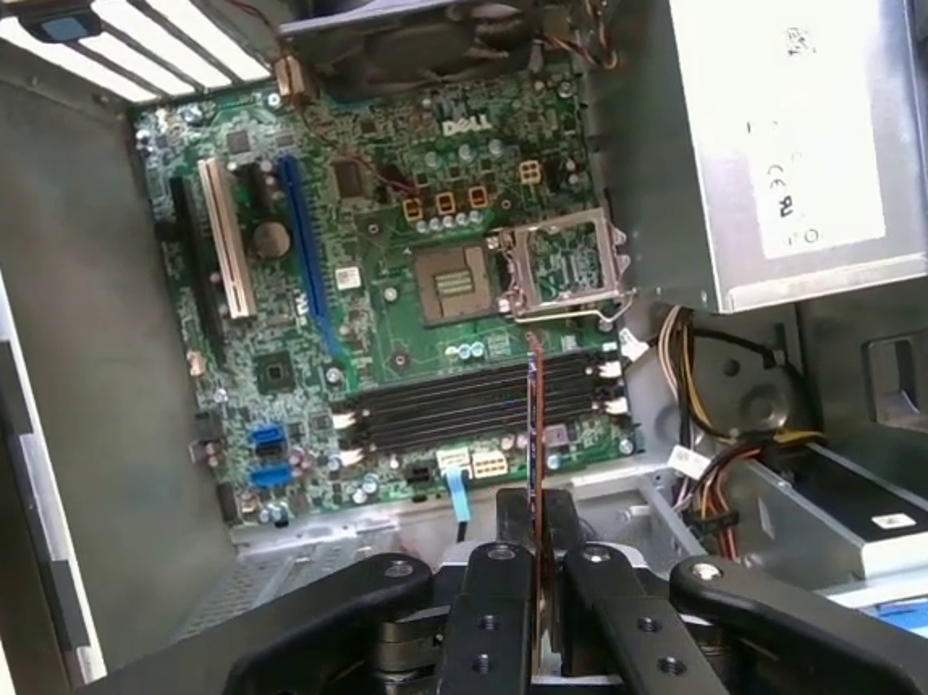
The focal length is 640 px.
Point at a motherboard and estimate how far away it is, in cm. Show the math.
Location: (367, 256)
Edges: (179, 321), (619, 244)
Size in pixels = √((619 - 179)² + (321 - 244)²) = 447 px
True size ≈ 24.6 cm
Depth = focal length · true size / size in pixels = 640 · 24.6 / 447 = 35.2 cm
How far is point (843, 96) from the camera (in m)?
0.212
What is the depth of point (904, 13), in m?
0.210
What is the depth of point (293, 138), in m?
0.348
